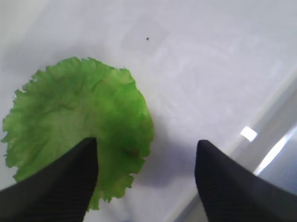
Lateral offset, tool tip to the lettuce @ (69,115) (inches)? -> Left: 2.4in
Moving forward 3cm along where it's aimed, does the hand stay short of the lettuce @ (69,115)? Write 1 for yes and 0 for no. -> 1
